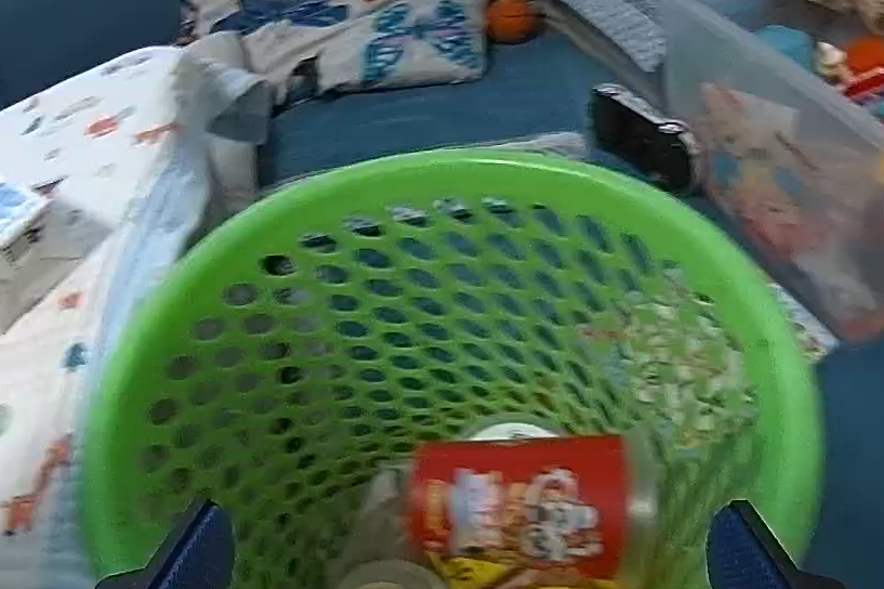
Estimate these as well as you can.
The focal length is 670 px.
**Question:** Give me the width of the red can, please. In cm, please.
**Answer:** 6.4

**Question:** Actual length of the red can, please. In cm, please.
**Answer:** 11.8

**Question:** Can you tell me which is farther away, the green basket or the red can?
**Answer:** green basket

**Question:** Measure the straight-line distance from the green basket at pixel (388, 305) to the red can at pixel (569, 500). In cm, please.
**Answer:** 14.2

